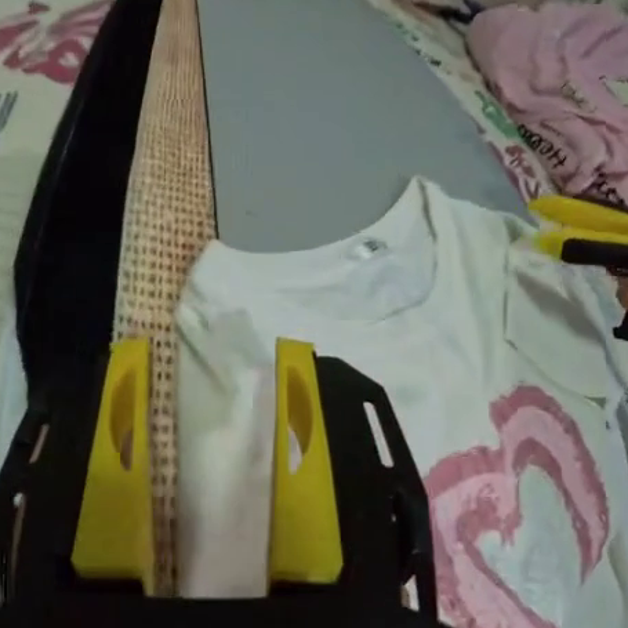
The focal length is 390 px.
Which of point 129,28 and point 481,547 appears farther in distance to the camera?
point 129,28

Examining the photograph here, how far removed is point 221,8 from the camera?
0.453 metres

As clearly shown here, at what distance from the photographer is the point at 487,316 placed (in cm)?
33.5

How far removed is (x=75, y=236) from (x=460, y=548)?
1.017 feet

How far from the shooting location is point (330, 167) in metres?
0.330

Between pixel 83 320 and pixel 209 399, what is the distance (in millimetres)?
81

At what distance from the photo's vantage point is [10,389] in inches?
5.74

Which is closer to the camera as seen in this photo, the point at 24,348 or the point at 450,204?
the point at 24,348

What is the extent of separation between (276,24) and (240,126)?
0.326 meters

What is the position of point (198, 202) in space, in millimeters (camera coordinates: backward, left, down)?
(-253, 77, -78)

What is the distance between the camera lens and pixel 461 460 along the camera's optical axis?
248 mm

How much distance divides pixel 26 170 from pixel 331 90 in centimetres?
36.0

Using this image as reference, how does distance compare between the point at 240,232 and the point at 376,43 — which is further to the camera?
the point at 376,43

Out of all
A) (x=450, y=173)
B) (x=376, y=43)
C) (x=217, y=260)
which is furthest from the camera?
(x=376, y=43)

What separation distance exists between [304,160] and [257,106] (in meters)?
0.083

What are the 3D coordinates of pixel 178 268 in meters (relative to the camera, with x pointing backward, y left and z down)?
(-0.222, 0.080, -0.028)

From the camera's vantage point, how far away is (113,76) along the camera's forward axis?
27.1 cm

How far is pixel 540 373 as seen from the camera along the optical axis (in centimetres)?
34.3

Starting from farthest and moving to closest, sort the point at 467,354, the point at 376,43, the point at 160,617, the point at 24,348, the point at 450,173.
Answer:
1. the point at 376,43
2. the point at 450,173
3. the point at 467,354
4. the point at 24,348
5. the point at 160,617

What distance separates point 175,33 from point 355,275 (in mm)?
358

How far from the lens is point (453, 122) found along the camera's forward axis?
1.891 ft

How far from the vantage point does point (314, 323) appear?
9.33 inches

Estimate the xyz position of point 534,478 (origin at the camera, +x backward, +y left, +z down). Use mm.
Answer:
(-280, -187, 126)
